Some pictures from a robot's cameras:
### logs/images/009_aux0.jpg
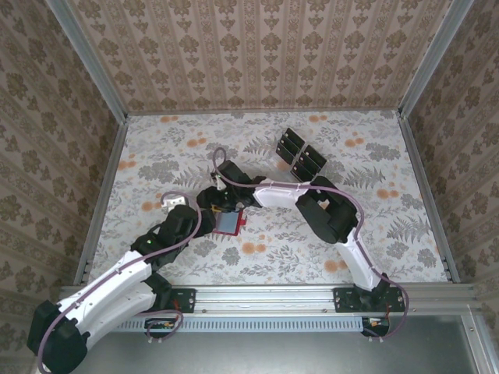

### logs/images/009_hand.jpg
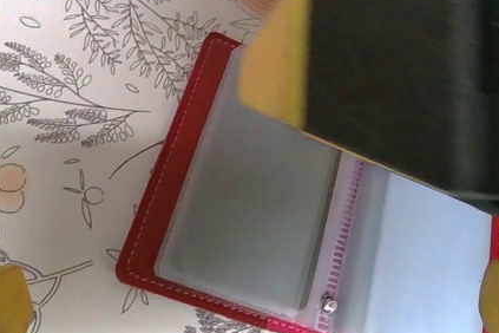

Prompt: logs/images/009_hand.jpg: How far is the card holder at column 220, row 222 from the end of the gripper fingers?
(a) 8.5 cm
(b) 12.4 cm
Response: a

